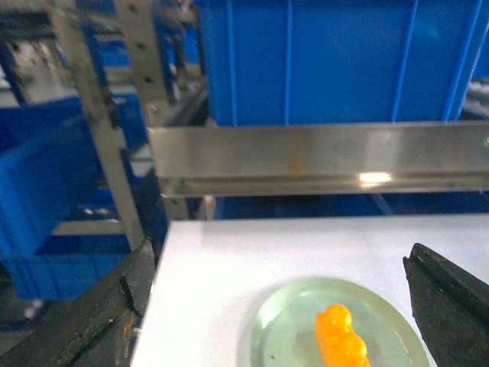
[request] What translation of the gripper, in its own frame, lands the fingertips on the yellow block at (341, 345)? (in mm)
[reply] 75 mm right, 202 mm down, 103 mm forward
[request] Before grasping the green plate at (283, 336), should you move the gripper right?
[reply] Yes
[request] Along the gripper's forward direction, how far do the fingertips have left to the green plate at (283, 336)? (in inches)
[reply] 5.6 in
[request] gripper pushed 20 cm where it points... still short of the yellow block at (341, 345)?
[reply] No
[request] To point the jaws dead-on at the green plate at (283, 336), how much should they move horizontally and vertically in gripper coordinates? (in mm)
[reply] 27 mm right, 245 mm down
